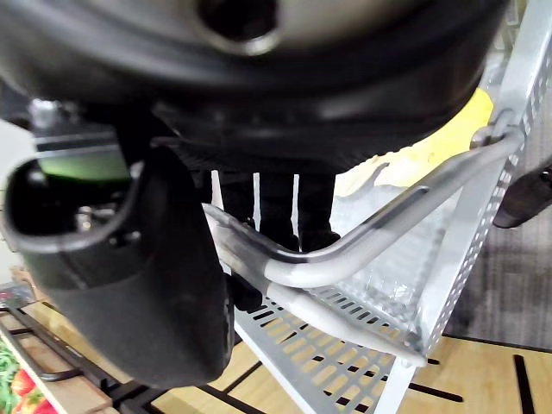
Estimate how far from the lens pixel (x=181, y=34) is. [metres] 0.036
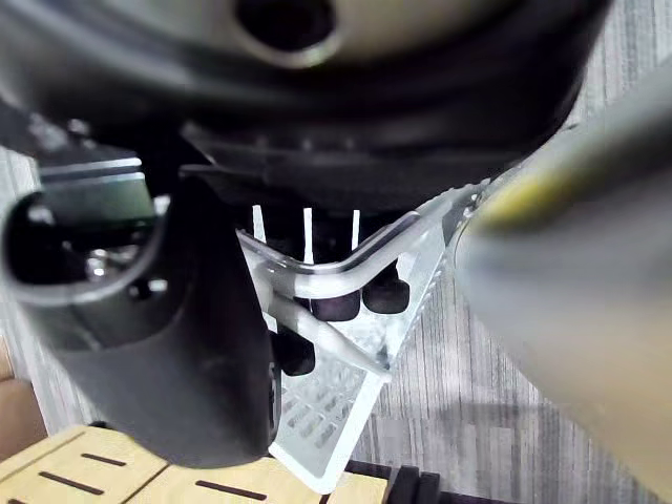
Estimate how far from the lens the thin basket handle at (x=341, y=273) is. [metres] 0.087
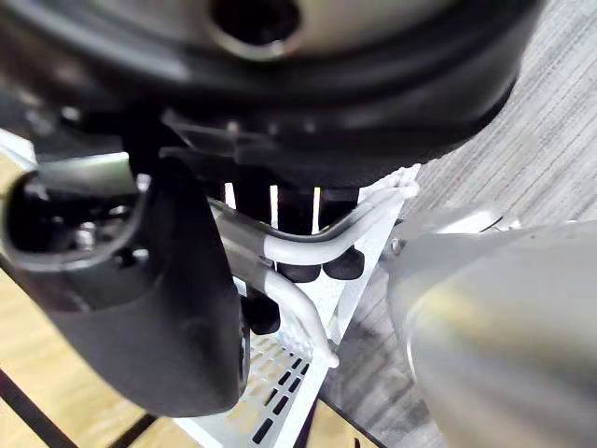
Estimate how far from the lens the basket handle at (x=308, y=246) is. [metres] 0.083
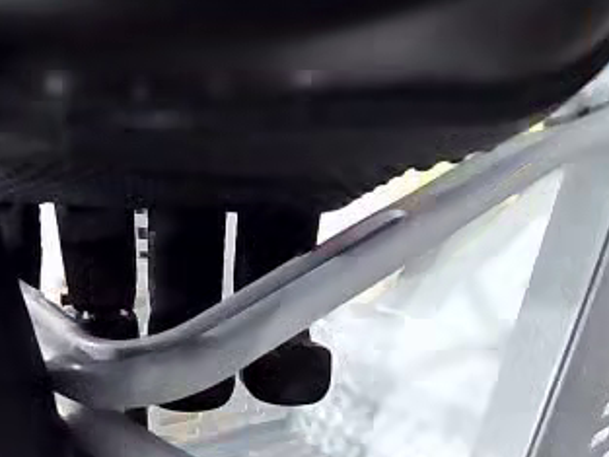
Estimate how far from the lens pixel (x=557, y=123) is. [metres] 0.134
